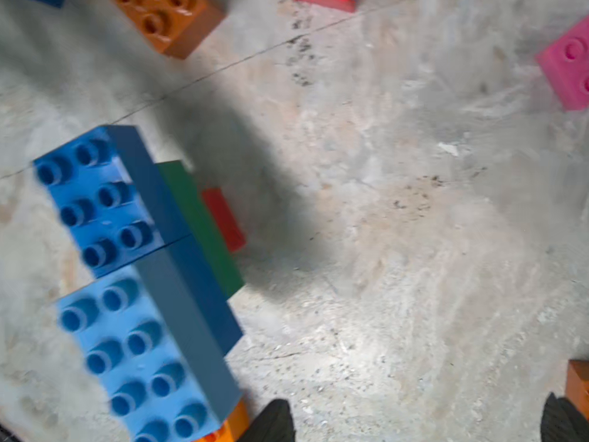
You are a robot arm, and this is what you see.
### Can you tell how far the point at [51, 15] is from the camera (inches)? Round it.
I'd estimate 9 in.

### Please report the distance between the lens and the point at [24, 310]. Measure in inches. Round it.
Depth: 11 in.

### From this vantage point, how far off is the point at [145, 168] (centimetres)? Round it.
I'd estimate 18 cm.

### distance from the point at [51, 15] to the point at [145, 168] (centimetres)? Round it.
approx 11 cm

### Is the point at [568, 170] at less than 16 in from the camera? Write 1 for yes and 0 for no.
1

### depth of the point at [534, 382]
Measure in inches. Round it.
8 in or so.

